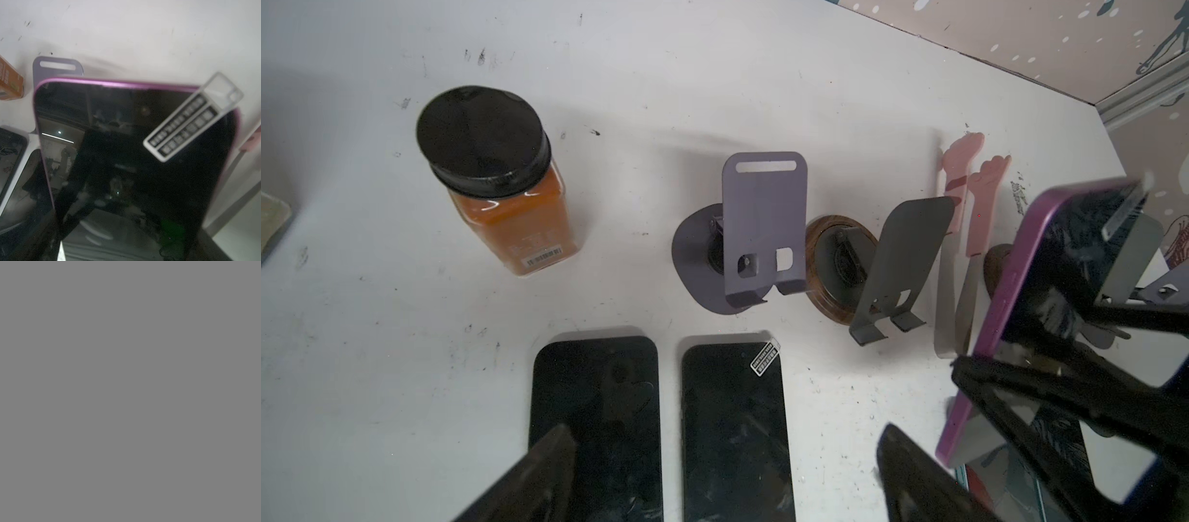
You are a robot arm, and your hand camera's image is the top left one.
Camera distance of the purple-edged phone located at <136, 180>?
0.058 m
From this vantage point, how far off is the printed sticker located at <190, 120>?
0.045 m
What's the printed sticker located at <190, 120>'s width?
0.011 m
